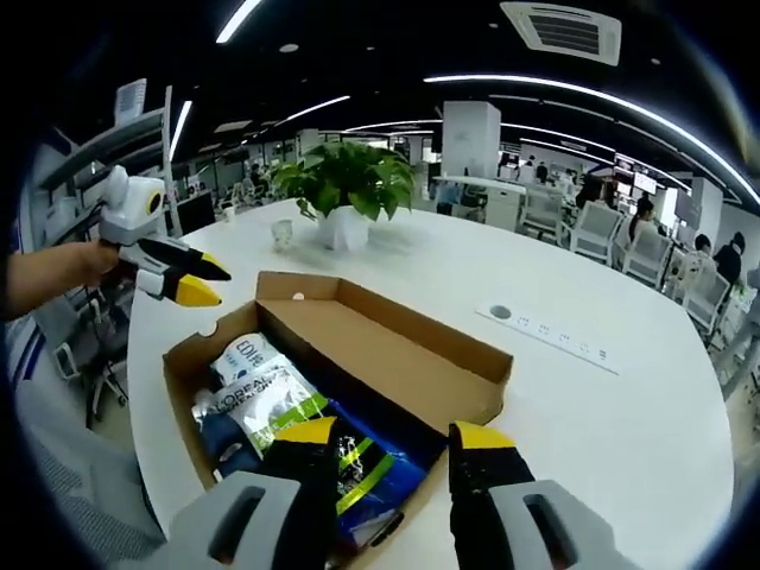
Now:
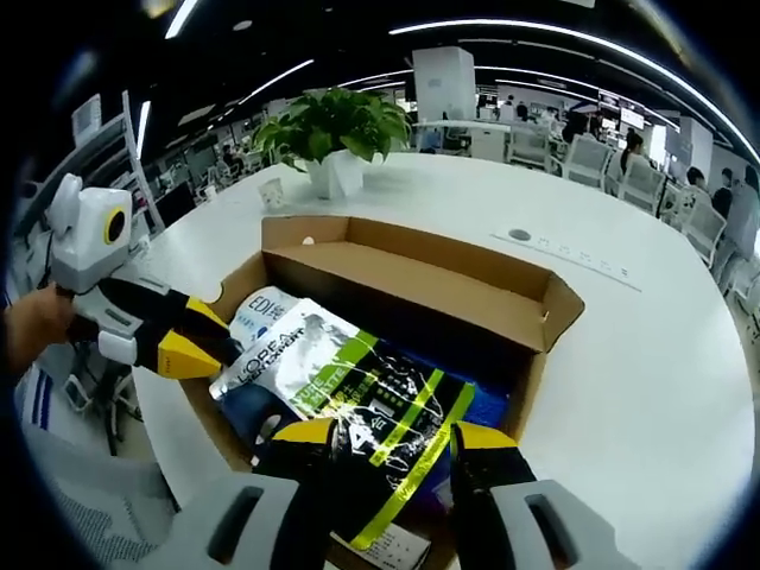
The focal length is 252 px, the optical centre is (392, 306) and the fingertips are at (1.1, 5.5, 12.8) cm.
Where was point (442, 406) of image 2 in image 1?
[363, 467]
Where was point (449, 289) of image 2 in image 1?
[405, 366]
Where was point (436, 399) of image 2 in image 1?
[360, 461]
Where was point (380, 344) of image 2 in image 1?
[328, 408]
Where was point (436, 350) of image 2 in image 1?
[376, 419]
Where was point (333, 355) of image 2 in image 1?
[291, 408]
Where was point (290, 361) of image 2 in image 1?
[257, 404]
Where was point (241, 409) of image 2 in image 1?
[214, 432]
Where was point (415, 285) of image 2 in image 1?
[373, 359]
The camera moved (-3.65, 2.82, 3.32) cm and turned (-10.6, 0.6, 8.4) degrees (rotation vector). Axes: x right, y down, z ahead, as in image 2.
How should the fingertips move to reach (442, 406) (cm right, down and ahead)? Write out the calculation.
In image 1: (363, 467)
Lens distortion: large, but it mostly cancels out here
With the camera's turn undone = (363, 467) rotated by (10.6, -0.6, -8.4) degrees = (382, 410)
Shift in x = 382 - 442 = -60 px
Pixels from centre = 382 - 392 = -10 px
Depth = (focal length * move right - pixels from centre * move ahead) / shift = (252 * (-3.65) - (-10) * 3.32) / (-60) = (-919.8 - (-33.2)) / (-60) = -886.6 / (-60) = 14.8 cm
Right of the camera ~ 3.1 cm
Down from the camera ~ 6.3 cm
From the fingertips = (right, down, depth) - fingertips = (3.1, 6.3, 14.8) - (1.1, 5.5, 12.8) = (2.0, 0.8, 2.0) cm
Would closing now pinch that exact spot? no
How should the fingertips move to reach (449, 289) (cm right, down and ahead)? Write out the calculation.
In image 1: (405, 366)
Lens distortion: small
With the camera's turn undone = (405, 366) rotated by (10.6, -0.6, -8.4) degrees = (407, 316)
Shift in x = 407 - 449 = -42 px
Pixels from centre = 407 - 392 = 15 px
Depth = (focal length * move right - pixels from centre * move ahead) / shift = (252 * (-3.65) - 15 * 3.32) / (-42) = (-919.8 - 49.8) / (-42) = -969.6 / (-42) = 23.1 cm
Right of the camera = (x - centre x) * depth / focal length = (449 - 392) * 23.1 / 252 = 5.2 cm
Down from the camera = (y - centre y) * depth / focal length = (289 - 306) * 23.1 / 252 = -1.6 cm
From the fingertips = (right, down, depth) - fingertips = (5.2, -1.6, 23.1) - (1.1, 5.5, 12.8) = (4.1, -7.1, 10.3) cm
Would closing now pinch that exact spot? no
